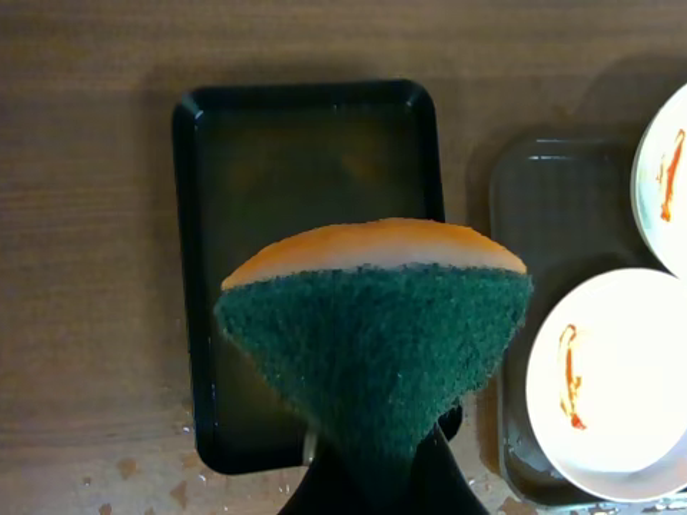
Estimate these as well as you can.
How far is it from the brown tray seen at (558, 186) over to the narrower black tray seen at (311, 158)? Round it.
Roughly 8 inches.
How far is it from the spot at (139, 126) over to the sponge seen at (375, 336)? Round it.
Roughly 15 inches.
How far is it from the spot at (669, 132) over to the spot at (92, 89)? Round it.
Roughly 18 inches.
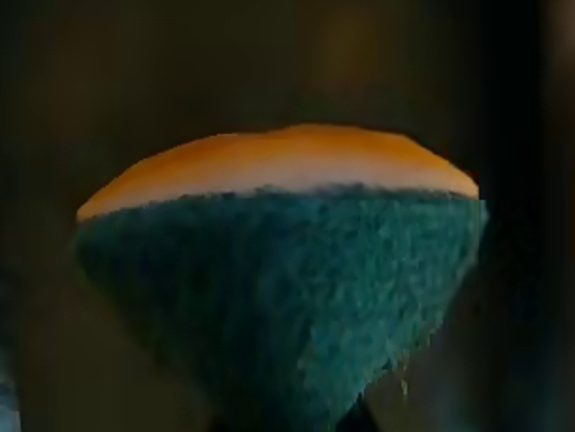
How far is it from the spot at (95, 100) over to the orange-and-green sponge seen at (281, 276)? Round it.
Roughly 7 inches.
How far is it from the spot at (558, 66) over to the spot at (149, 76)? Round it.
Roughly 6 inches.
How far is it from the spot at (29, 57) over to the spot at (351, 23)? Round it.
Roughly 5 inches.
